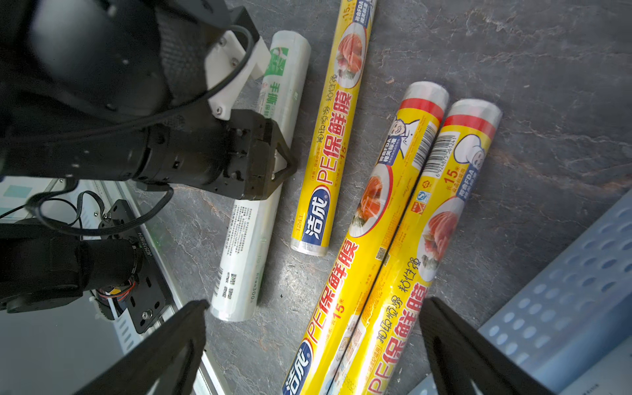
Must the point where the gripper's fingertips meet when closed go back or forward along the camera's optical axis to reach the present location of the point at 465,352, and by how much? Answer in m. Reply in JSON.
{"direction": "back", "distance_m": 0.026}

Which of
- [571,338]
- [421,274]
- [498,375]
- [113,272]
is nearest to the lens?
[498,375]

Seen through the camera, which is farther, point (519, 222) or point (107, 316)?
point (107, 316)

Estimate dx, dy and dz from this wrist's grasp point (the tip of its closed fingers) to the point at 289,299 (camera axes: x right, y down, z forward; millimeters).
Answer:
(-26, 63, 157)

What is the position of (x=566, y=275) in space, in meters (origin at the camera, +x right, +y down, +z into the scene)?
(0.163, 0.049, 0.140)

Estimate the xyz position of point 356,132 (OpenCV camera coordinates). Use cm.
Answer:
(5.3, -6.5, 25.9)

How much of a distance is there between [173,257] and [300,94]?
0.279 m

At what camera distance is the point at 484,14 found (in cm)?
23.0

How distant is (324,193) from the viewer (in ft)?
0.729

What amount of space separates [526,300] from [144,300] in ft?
1.405

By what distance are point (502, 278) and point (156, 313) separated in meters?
0.407

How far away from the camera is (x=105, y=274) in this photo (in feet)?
0.961

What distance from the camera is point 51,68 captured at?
9.0 cm

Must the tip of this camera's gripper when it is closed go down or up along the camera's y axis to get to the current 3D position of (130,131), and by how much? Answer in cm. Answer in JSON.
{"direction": "up", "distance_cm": 8.0}

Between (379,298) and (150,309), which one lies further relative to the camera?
(150,309)

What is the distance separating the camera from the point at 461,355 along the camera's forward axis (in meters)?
0.072

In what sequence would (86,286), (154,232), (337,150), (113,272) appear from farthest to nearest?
1. (154,232)
2. (113,272)
3. (86,286)
4. (337,150)

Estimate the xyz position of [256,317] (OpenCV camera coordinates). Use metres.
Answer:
(-0.065, 0.139, 0.263)

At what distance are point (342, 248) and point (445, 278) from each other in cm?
9.9

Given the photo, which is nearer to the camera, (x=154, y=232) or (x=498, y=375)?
(x=498, y=375)

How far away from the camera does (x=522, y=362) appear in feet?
0.399

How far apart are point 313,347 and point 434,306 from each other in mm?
146

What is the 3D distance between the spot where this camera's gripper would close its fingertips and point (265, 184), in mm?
112

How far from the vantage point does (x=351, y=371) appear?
18.7cm

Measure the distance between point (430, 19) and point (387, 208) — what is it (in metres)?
0.212

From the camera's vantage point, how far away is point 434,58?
0.788 ft

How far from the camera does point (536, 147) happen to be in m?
0.197
